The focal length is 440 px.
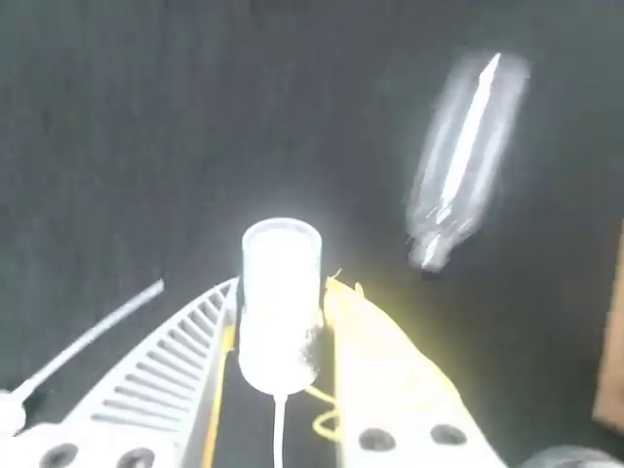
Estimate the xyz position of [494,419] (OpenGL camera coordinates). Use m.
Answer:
(0.121, -0.119, -0.277)

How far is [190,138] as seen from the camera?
248 millimetres

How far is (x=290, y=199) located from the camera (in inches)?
10.13

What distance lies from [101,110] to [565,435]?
34.3 centimetres

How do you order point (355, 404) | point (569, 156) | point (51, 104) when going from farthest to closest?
point (569, 156), point (51, 104), point (355, 404)

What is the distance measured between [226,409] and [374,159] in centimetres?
16.9

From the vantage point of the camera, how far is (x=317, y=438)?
0.855 feet

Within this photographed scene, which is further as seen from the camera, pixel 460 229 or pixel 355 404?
pixel 460 229

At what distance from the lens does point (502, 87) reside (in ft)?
0.851

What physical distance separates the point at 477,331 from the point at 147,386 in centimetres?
23.9

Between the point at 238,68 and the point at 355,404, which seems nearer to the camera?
the point at 355,404

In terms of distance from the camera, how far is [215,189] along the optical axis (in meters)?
0.251

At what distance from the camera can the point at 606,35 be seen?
0.287 meters

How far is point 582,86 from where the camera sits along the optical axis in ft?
0.937

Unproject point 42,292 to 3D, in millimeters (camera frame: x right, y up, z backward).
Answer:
(-138, -35, -238)

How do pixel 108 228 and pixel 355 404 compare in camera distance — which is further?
pixel 108 228

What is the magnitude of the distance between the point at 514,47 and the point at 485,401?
0.220m

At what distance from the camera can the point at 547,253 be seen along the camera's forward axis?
0.932ft

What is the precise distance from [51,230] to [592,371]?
1.115 ft

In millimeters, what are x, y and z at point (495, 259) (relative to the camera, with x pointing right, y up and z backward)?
(122, -20, -278)

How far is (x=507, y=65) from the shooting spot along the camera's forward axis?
27.1 centimetres

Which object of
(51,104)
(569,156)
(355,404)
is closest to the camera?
(355,404)

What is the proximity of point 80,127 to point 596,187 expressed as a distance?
12.41 inches
